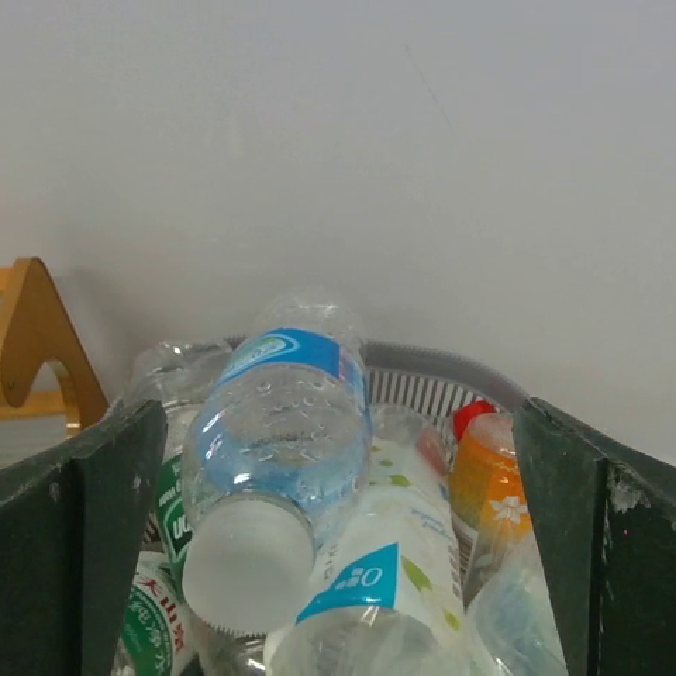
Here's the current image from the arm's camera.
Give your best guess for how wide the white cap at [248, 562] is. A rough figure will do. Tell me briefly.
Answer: Roughly 3 cm.
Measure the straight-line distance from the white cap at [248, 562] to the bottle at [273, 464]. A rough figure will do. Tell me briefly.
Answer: Estimated: 4 cm.
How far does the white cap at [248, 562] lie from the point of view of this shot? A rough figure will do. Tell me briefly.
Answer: I'd estimate 15 cm.
